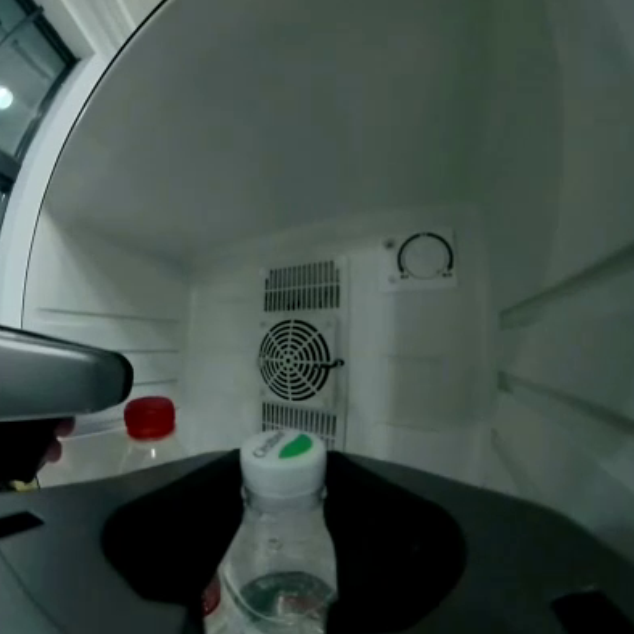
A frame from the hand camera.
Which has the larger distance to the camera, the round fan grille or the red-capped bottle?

The round fan grille.

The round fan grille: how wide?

8.2 cm.

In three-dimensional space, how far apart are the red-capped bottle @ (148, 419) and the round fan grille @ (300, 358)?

14.0 cm.

